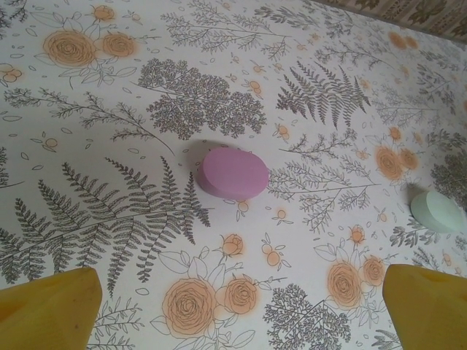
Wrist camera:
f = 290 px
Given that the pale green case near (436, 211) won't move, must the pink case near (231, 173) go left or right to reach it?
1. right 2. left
1
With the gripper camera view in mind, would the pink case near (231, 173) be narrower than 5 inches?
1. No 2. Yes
2
